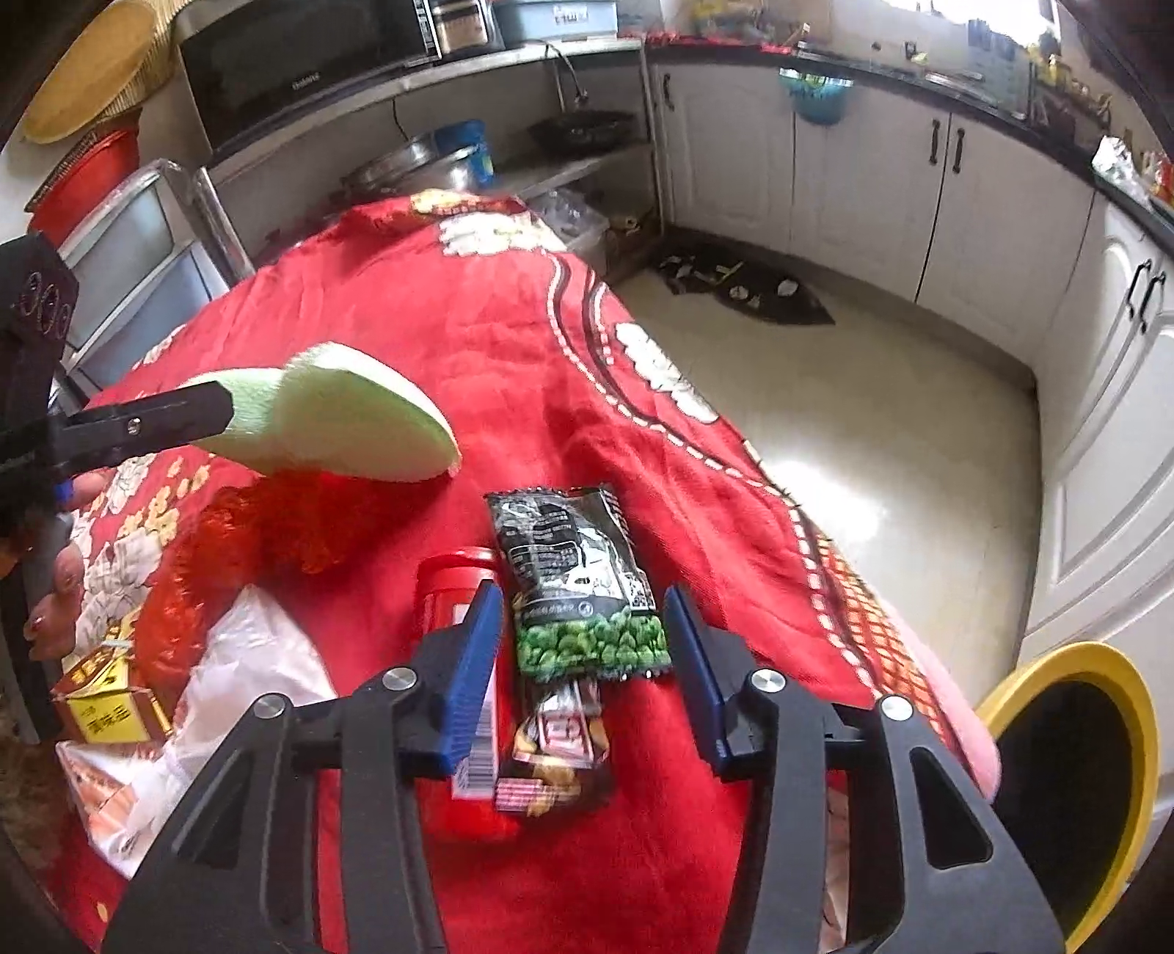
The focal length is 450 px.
Q1. Measured from the camera, what are the coordinates of the black pea snack packet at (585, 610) along x right, y down, z forward? Please use centimeters.
A1. (0.0, 3.7, 12.7)

